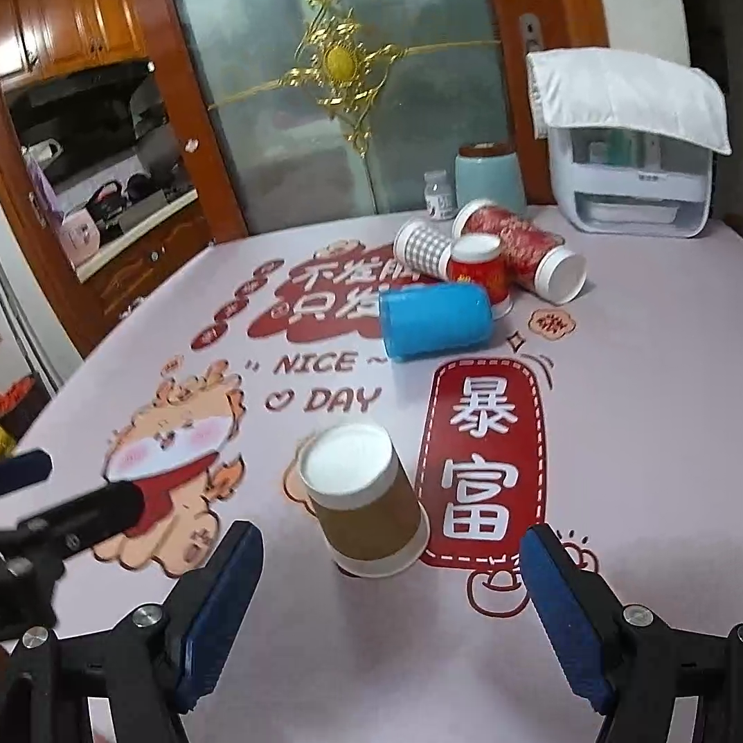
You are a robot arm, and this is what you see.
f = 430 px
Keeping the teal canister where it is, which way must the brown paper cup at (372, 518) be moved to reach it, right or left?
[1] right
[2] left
[1]
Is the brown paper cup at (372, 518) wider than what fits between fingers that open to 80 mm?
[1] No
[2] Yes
[1]
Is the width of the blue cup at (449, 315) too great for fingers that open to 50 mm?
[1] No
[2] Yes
[2]
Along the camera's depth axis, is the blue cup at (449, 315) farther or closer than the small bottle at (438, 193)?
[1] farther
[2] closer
[2]
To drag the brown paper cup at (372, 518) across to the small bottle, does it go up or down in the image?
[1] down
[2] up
[2]
